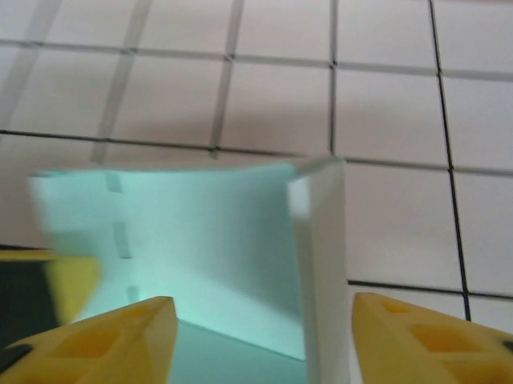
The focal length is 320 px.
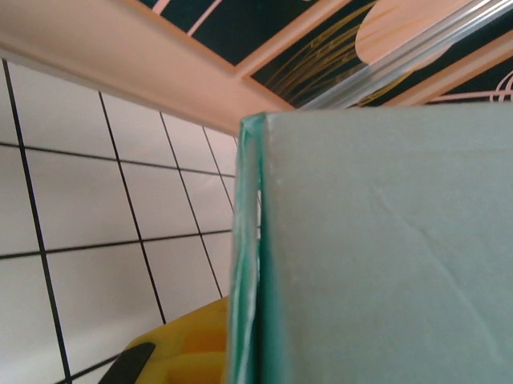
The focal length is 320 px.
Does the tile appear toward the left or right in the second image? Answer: left
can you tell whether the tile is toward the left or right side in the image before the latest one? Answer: right
